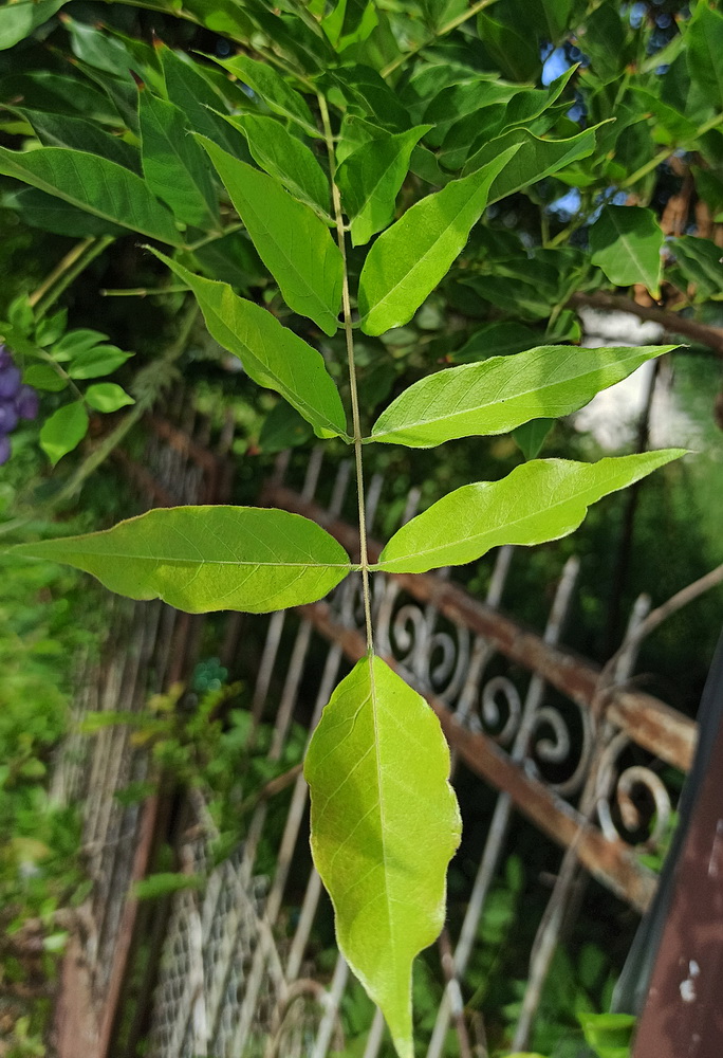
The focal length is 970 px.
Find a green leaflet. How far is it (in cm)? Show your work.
Location: (209, 558)
Edge pixels: (13, 548), (349, 564)
Size in the image = √((349 − 13)² + (564 − 548)²) = 336 px
Real size ≈ 7.2 cm
Distance = focal length × real size ÷ size in the image = 970 × 7.2 ÷ 336 = 20.8 cm
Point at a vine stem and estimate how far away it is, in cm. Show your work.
Location: (350, 363)
Edge pixels: (320, 96), (371, 651)
Size in the image = √((371 − 320)² + (651 − 96)²) = 557 px
Real size ≈ 14.3 cm
Distance = focal length × real size ÷ size in the image = 970 × 14.3 ÷ 557 = 24.9 cm
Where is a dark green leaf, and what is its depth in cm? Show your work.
Location: (285, 239)
Edge pixels: (207, 140), (336, 328)
Size in the image = √((336 − 207)² + (328 − 140)²) = 228 px
Real size ≈ 4.9 cm
Distance = focal length × real size ÷ size in the image = 970 × 4.9 ÷ 228 = 20.8 cm
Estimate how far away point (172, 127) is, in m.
0.285
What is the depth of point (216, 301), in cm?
19.2
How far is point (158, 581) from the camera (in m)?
0.204
